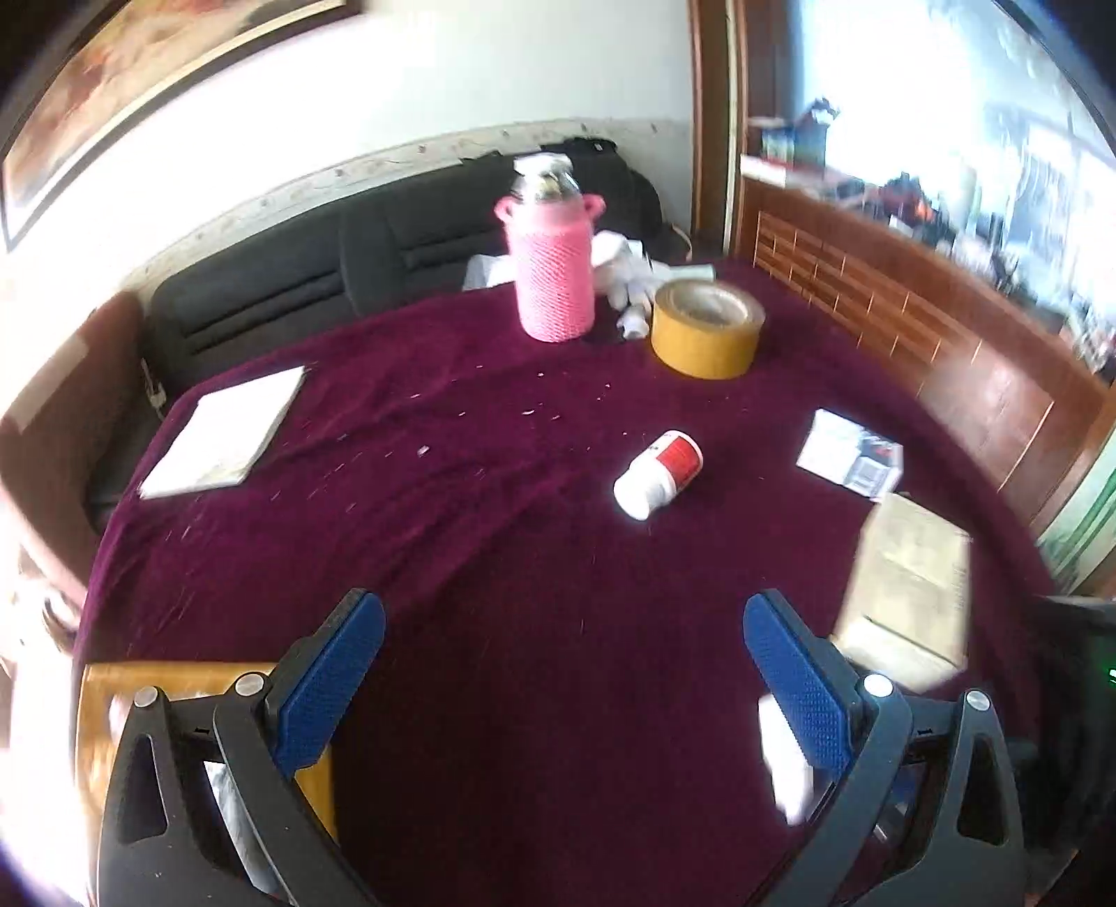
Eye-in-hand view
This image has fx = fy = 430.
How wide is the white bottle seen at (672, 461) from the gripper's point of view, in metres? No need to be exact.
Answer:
Around 0.03 metres
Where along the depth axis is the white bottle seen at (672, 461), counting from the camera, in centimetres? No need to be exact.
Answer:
Around 25 centimetres
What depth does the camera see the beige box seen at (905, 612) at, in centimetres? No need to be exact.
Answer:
Around 16 centimetres
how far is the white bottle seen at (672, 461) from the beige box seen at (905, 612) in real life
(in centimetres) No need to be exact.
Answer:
Around 16 centimetres
